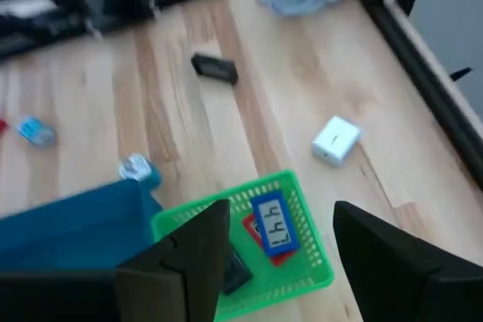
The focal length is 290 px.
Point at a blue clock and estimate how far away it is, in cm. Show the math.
Position in the image: (279, 238)
Edge pixels: (265, 194), (283, 253)
Size in pixels = sqrt((283 - 265)^2 + (253 - 194)^2) = 62 px
Real size ≈ 6.2 cm
Distance = focal length * real size / size in pixels = 290 * 6.2 / 62 = 29.0 cm
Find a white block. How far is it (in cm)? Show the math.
Position in the image: (333, 143)
Edge pixels: (323, 159), (347, 121)
Size in pixels = sqrt((347 - 323)^2 + (159 - 121)^2) = 45 px
Real size ≈ 5.2 cm
Distance = focal length * real size / size in pixels = 290 * 5.2 / 45 = 33.5 cm
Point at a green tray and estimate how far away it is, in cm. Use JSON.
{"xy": [279, 283], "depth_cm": 30.3}
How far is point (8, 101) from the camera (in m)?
0.466
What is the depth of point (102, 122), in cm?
42.3
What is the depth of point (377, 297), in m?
0.075
